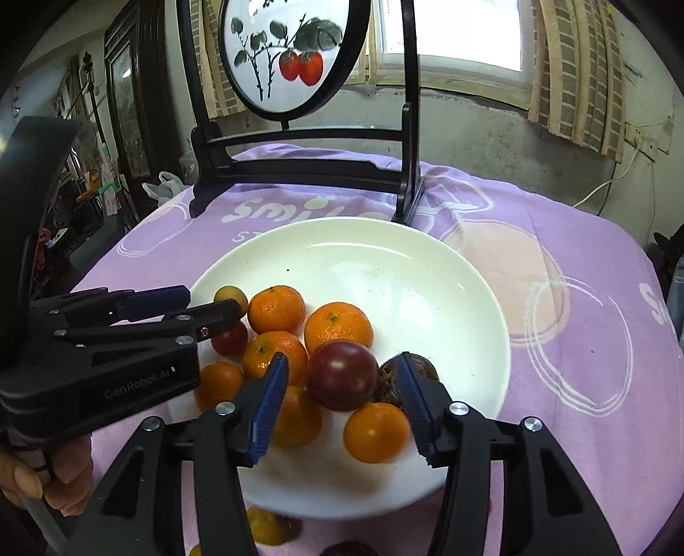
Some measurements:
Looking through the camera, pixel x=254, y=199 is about three hundred seventy-four millimetres away.
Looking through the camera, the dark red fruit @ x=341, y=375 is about one hundred twenty-three millimetres away.
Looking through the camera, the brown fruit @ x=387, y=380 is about one hundred forty-seven millimetres away.
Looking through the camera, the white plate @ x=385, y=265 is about two hundred forty millimetres away.
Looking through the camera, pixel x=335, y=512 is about ninety-three millimetres away.
